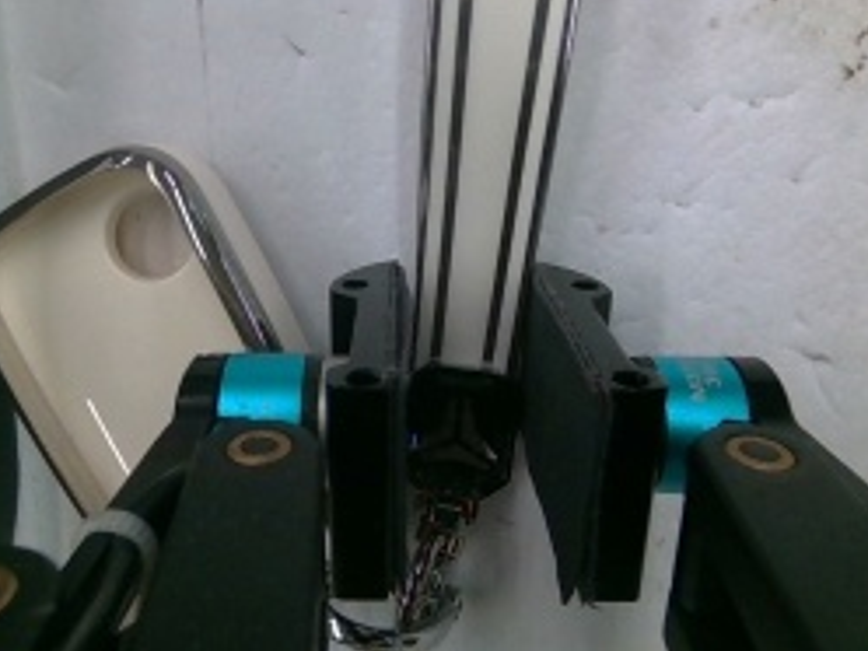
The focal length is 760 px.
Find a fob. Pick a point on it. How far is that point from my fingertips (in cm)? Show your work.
Where the fingertips would meet: pixel (453, 340), depth ≈ 11.4 cm
Fob: pixel (488, 127), depth ≈ 8.0 cm
Ahead = object depth − fingertip depth = 8.0 − 11.4 = -3.4 cm
Right of the fingertips ≈ 0.1 cm
Down from the fingertips ≈ -2.5 cm
Total distance = √(ahead² + right² + down²) = √((-3.4)² + 0.1² + (-2.5)²) = 4.2 cm
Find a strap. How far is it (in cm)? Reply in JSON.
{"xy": [498, 82], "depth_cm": 7.8}
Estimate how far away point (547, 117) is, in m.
0.080
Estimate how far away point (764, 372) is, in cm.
7.5
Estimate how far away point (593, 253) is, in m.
0.107
